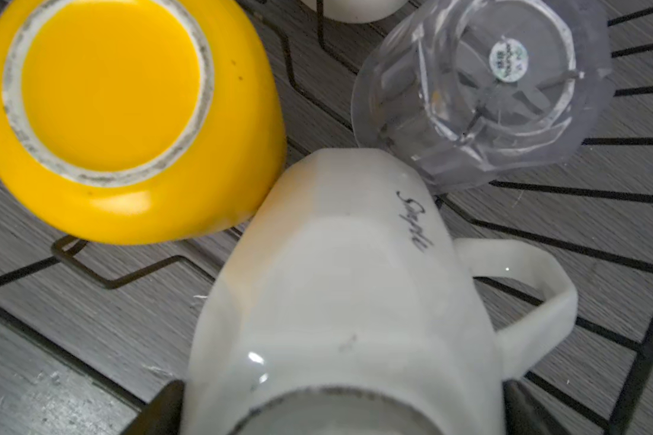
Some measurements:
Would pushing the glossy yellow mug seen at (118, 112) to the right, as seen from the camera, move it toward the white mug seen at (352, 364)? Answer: yes
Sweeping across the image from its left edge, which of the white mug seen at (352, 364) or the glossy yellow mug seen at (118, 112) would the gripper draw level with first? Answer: the glossy yellow mug
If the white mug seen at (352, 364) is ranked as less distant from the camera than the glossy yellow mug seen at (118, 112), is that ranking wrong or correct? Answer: correct
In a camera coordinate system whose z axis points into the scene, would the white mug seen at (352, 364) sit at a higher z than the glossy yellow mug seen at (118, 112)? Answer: no
